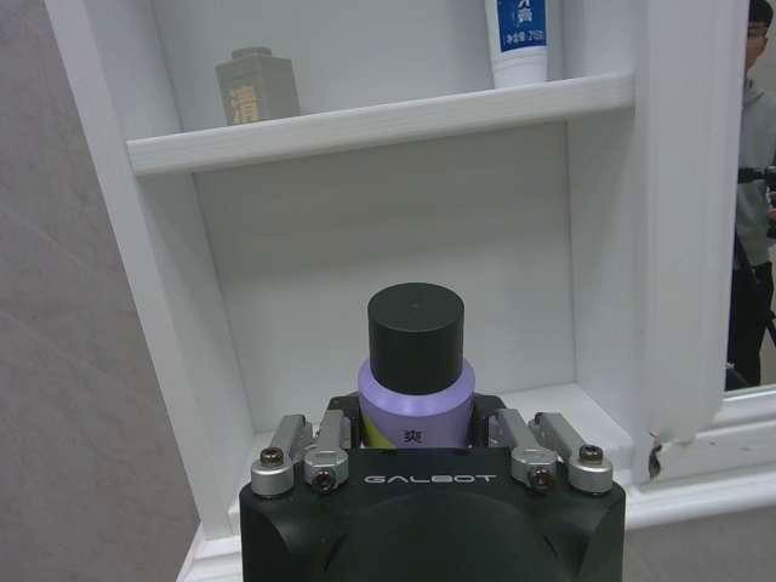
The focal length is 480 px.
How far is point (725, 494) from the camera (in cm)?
29.1
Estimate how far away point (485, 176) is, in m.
0.347
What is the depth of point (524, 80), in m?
0.282
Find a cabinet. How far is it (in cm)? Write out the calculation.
Position in the image: (364, 121)
Endpoints: (132, 290), (728, 247)
Apparent size = √((728 - 132)² + (290 - 247)²) = 598 px
Physical size ≈ 32.0 cm
Distance = focal length × physical size / apparent size = 480 × 32.0 / 598 = 25.7 cm
